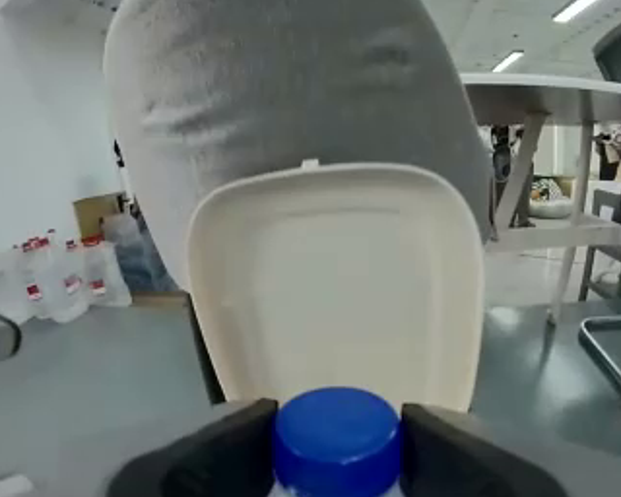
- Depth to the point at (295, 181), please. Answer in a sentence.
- Relative to the camera, the point at (295, 181) sits at a depth of 16.2 centimeters.
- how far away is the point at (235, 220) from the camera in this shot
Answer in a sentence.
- From where the picture was taken, the point at (235, 220) is about 18.0 centimeters away.
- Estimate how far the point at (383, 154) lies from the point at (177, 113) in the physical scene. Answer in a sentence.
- The vector from the point at (177, 113) to the point at (383, 154) has a length of 14.1 centimeters.
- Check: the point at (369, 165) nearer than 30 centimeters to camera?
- Yes.
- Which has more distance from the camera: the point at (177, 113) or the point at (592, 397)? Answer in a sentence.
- For the point at (592, 397) versus the point at (177, 113), the deeper object is the point at (592, 397).
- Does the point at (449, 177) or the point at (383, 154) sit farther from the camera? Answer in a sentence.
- In terms of distance to the camera, between the point at (449, 177) and the point at (383, 154) the larger belongs to the point at (449, 177).
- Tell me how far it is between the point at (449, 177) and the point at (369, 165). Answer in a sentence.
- In the real scene, the point at (449, 177) and the point at (369, 165) are separated by 10.3 centimeters, point to point.
